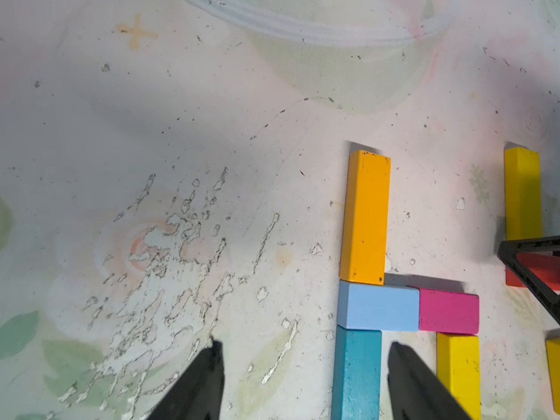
Input: Current distance from fingertips to the short magenta block at column 447, row 309?
Output: roughly 7.1 in
Input: The gripper needs to line up with the long amber-yellow block at column 366, row 203; what side-to-side move does that take?
Output: It comes to 1.7 in right.
Input: Along the gripper's pointing direction, how far is the fingertip plane from the light blue block at column 379, row 308?
Output: Something like 3.4 in.
